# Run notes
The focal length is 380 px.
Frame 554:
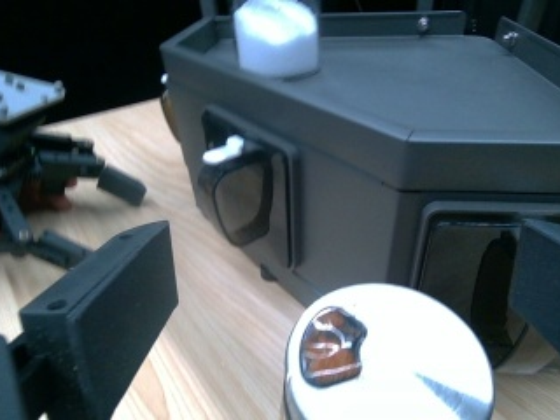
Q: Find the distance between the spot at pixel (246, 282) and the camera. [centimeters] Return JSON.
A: {"value_cm": 24.9}
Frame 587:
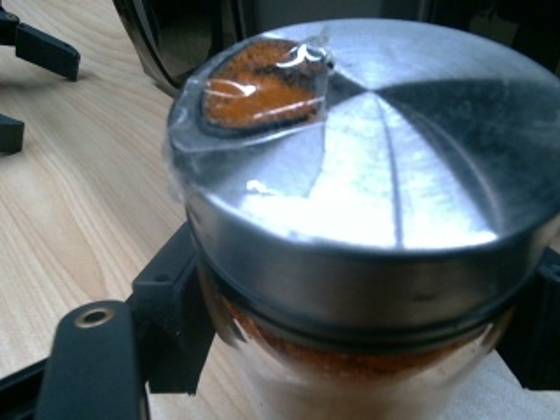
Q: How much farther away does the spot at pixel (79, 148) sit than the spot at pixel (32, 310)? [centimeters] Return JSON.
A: {"value_cm": 6.8}
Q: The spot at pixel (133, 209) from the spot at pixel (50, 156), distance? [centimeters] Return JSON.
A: {"value_cm": 6.8}
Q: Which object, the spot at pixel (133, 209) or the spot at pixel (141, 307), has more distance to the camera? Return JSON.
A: {"value": "spot at pixel (133, 209)"}
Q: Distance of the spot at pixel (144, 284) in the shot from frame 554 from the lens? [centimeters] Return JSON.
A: {"value_cm": 7.3}
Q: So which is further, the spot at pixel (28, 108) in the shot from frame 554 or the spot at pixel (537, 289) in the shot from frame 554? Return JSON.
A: {"value": "spot at pixel (28, 108) in the shot from frame 554"}
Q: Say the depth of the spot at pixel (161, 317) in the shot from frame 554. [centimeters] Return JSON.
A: {"value_cm": 8.0}
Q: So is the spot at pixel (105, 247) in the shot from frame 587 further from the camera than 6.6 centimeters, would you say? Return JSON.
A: {"value": true}
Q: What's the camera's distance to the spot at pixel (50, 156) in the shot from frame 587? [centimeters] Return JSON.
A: {"value_cm": 20.8}
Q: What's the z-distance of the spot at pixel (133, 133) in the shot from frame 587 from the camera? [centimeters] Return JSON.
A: {"value_cm": 22.5}
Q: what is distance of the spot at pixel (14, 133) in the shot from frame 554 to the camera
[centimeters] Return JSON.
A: {"value_cm": 24.1}
